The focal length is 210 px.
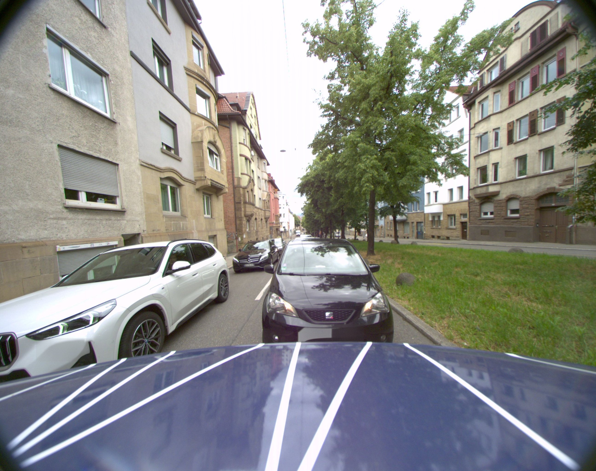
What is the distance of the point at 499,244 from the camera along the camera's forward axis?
59.6 feet

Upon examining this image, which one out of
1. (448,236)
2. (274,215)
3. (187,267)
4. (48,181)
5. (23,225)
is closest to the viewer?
(187,267)

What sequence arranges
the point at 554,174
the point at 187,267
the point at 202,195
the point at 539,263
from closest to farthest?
the point at 187,267, the point at 539,263, the point at 202,195, the point at 554,174

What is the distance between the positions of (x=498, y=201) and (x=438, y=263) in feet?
59.9

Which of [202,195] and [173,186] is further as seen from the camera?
[202,195]

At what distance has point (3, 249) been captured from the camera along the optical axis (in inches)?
182

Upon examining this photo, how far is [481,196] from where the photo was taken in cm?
2101

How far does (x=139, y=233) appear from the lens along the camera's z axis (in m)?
8.44

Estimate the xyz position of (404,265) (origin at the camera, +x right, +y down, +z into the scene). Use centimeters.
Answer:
(414, 108, 819)

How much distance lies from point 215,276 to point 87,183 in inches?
224

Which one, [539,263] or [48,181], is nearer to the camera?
[48,181]

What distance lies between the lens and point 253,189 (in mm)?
25515

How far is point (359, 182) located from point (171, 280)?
22.0ft

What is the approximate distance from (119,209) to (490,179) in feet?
91.6

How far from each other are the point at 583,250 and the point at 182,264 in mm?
20183

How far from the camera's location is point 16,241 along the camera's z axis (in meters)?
4.84

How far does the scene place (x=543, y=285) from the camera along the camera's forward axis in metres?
4.52

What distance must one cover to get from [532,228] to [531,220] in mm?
717

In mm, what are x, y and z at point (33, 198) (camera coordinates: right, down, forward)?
(-6567, -967, 5181)

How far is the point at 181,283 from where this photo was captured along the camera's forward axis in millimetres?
3590

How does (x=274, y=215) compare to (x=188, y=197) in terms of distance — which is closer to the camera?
(x=188, y=197)

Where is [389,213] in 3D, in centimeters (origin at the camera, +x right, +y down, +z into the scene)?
(787, -216, 1831)

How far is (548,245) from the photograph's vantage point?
15150 mm
